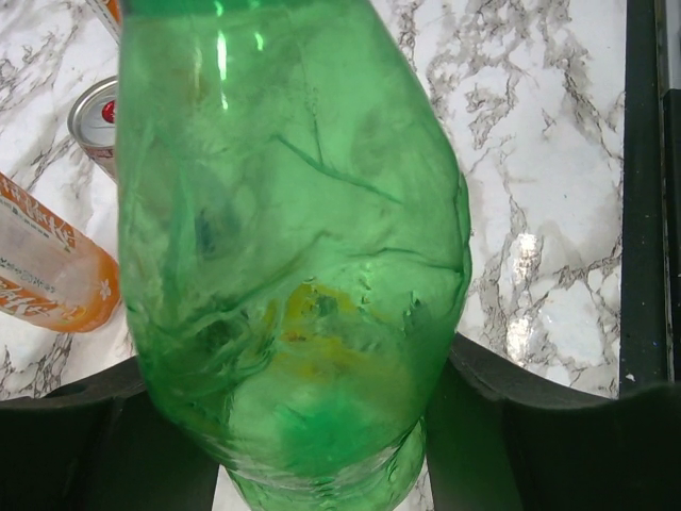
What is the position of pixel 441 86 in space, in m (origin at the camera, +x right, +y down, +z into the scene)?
(0.090, -0.160, 0.381)

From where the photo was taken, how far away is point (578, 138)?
34.4 centimetres

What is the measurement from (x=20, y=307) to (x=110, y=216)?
12.5 cm

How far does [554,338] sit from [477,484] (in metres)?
0.229

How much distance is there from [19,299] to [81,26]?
1.271ft

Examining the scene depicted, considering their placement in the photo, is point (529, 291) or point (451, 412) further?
point (529, 291)

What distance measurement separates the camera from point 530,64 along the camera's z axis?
1.259 feet

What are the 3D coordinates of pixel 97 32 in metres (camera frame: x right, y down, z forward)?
(-0.276, -0.256, 0.463)

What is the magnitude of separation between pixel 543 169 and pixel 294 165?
1.039 feet

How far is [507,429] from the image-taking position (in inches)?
2.49

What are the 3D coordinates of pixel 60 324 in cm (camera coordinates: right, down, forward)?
(-18.9, 4.2, 27.5)

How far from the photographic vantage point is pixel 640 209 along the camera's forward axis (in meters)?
0.316

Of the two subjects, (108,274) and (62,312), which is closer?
(62,312)

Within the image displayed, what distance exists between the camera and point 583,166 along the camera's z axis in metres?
0.332

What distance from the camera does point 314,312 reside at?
3.07 inches

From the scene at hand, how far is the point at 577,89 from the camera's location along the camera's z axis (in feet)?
1.203

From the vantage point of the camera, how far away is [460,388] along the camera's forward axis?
84 millimetres

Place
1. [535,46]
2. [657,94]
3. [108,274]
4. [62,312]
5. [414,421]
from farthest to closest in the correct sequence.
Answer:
[535,46] > [657,94] > [108,274] > [62,312] > [414,421]

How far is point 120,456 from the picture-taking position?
68mm

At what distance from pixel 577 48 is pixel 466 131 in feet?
0.485

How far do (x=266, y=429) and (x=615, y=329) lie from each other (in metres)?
0.276

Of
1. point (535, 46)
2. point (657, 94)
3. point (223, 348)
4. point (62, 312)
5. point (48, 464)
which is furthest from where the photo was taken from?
point (535, 46)

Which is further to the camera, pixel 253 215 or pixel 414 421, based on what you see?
pixel 414 421
